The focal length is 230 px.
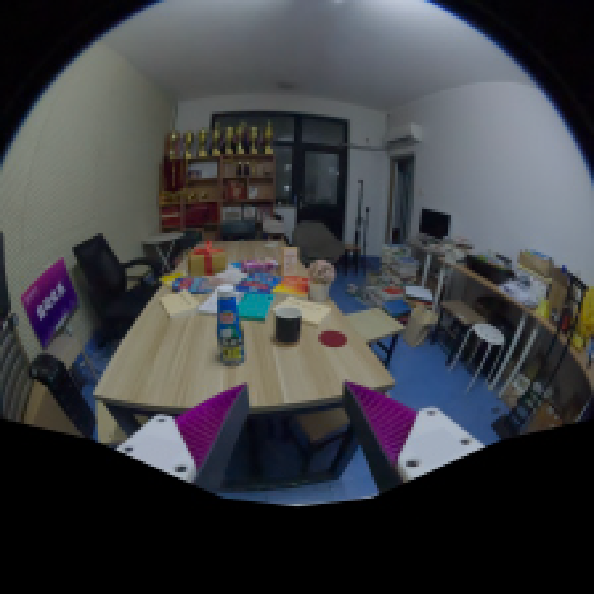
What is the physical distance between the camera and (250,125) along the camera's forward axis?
2.985 meters

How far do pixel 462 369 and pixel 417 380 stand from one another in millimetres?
554

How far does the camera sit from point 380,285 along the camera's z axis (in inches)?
107.82

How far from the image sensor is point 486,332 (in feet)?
4.283

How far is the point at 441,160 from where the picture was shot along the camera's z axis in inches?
86.23

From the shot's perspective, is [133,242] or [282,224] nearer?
[133,242]

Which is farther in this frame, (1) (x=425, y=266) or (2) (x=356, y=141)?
(2) (x=356, y=141)

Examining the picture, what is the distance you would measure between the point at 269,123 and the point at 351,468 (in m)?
4.293

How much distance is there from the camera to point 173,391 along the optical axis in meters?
0.486

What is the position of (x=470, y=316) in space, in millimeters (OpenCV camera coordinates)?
(1465, 180, 1558)

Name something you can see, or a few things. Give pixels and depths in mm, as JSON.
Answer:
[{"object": "black chair", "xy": [107, 274], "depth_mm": 1409}, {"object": "can", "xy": [229, 338], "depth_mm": 556}]

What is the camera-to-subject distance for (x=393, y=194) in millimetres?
3759

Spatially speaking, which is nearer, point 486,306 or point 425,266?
point 486,306

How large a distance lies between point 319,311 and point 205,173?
3330 mm

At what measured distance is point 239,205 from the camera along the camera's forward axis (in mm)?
3454

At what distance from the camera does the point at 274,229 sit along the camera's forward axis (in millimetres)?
3257

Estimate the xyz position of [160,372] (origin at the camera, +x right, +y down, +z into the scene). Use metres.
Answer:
(-0.385, 0.215, 0.537)

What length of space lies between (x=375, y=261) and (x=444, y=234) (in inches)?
74.16
